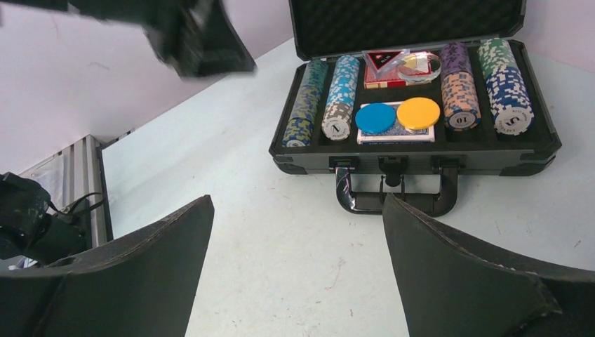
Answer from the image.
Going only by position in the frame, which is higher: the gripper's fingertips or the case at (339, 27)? The case at (339, 27).
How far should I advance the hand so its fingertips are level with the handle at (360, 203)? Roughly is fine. 12 cm.
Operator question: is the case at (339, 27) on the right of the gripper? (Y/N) Y.
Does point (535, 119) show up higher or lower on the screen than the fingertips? Higher.
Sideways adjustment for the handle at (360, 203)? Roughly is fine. Right by 8 cm.
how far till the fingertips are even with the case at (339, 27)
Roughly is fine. 42 cm.
